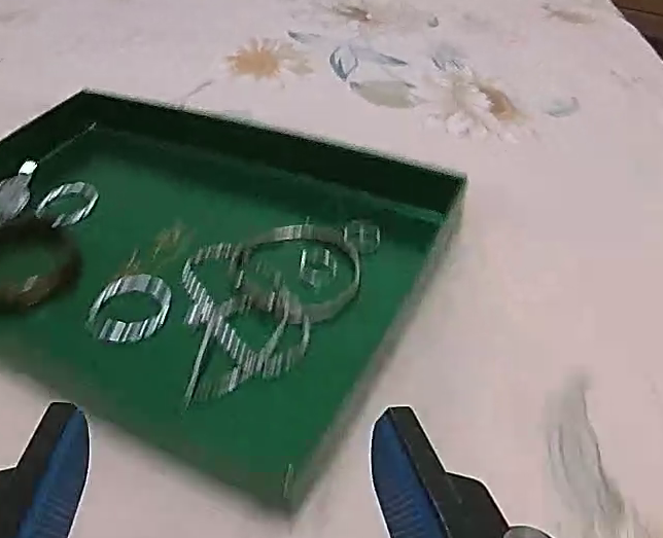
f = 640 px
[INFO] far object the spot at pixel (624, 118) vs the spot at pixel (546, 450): The spot at pixel (624, 118)
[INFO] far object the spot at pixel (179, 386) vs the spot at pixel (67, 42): The spot at pixel (67, 42)
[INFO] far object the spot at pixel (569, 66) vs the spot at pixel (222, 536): The spot at pixel (569, 66)
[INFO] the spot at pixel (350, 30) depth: 0.622 m
